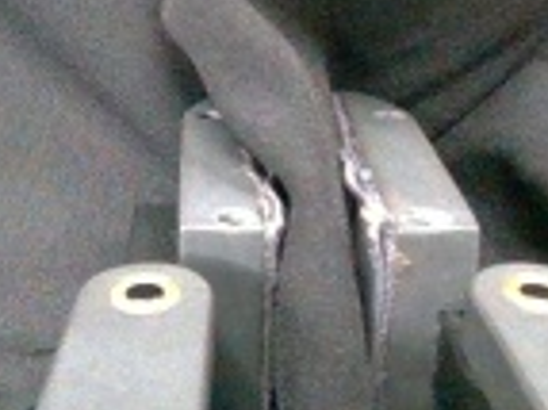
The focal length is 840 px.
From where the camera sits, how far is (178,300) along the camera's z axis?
0.233 ft

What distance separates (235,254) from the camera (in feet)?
0.26

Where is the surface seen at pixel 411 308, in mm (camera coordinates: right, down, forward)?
(13, 10, 82)

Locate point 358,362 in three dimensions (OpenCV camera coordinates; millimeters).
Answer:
(8, 15, 83)

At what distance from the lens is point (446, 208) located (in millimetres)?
80

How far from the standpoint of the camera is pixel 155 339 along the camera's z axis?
0.07 meters

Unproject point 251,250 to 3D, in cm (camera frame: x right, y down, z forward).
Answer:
(-0.2, 0.4, 8.0)

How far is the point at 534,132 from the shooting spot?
0.11 m

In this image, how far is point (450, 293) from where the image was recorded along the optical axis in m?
0.08

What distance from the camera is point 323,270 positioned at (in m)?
0.08

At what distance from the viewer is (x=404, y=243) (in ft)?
0.26

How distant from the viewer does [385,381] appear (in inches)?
3.33
